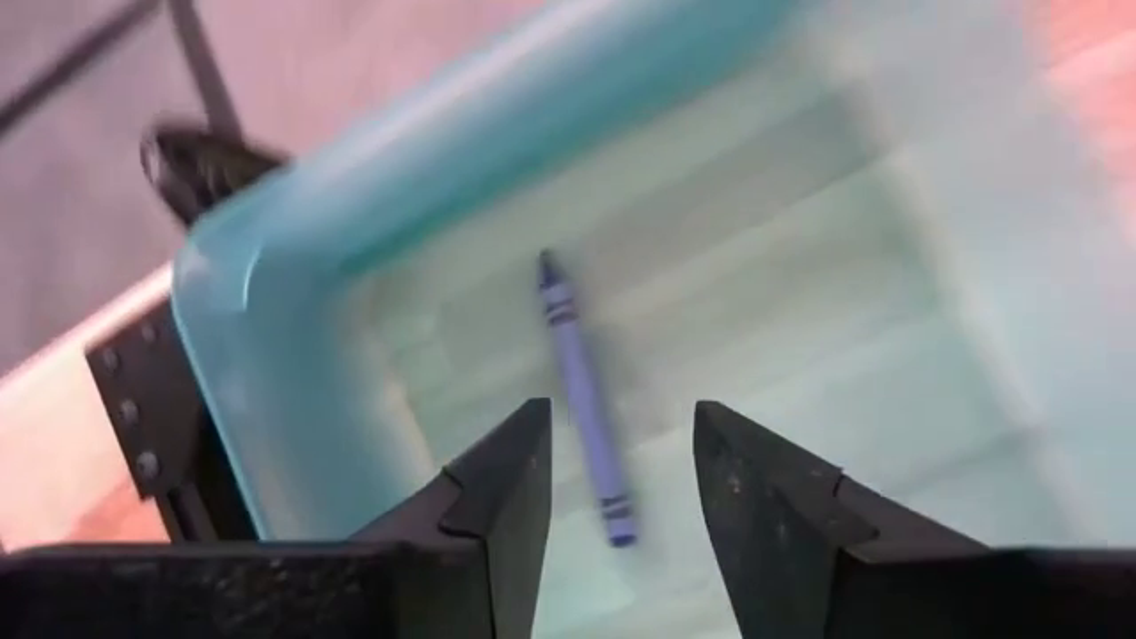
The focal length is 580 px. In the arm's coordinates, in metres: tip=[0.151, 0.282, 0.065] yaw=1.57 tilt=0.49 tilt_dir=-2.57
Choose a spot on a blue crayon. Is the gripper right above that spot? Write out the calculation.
Blue crayon: at (584, 394)
Spot straight below the gripper: (669, 399)
Offset right in the image ~ -0.025 m
Offset up in the image ~ 0.002 m
Image right, in the arm's axes = (cos(yaw), sin(yaw)) = (cos(1.57), sin(1.57)) = (0.001, 1.000)
Image up, in the arm's axes = (-sin(yaw), cos(yaw)) = (-1.000, 0.001)
Move = offset right * image right + offset up * image up = -0.025 * (0.001, 1.000) + 0.002 * (-1.000, 0.001) = (-0.002, -0.025) m
New position = tip + move = (0.151, 0.282) + (-0.002, -0.025) = (0.149, 0.257) m
Distance to move = sqrt((-0.002)**2 + (-0.025)**2) = 0.025 m
Lined up (within 0.02 m)? 0.025 >= 0.02, so no
